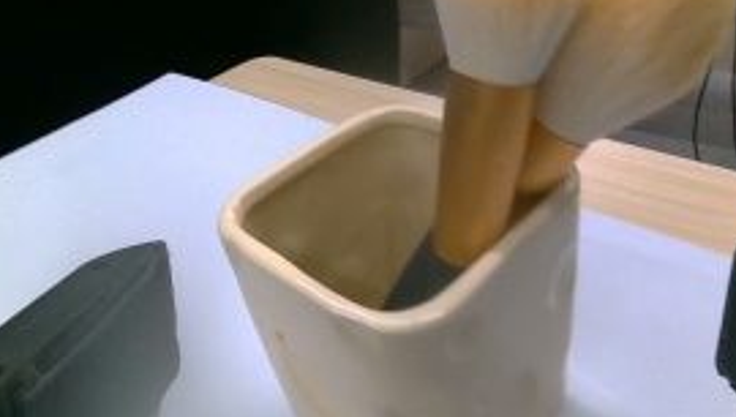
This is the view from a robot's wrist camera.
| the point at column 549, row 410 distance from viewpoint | 19 cm |
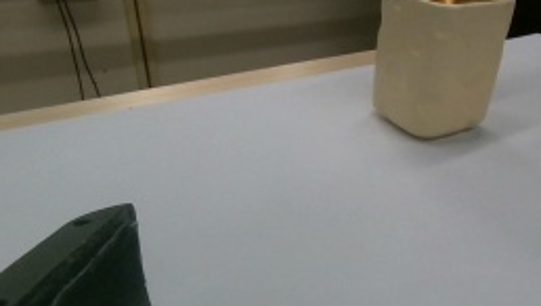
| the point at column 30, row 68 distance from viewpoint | 138 cm |
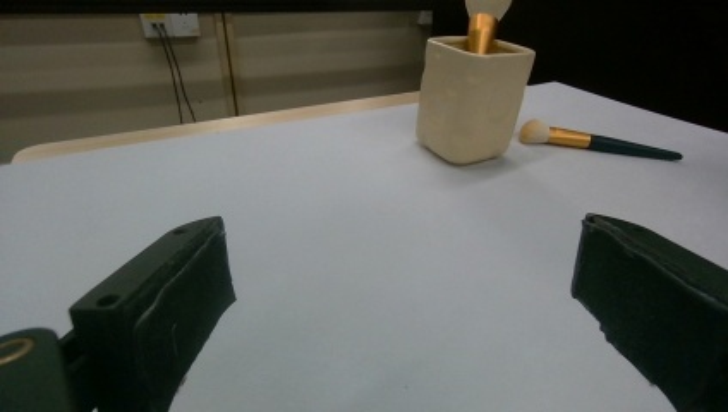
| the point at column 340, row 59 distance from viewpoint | 165 cm |
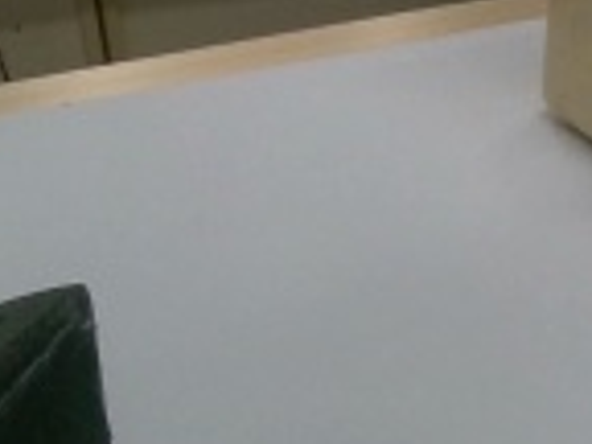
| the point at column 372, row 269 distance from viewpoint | 31 cm |
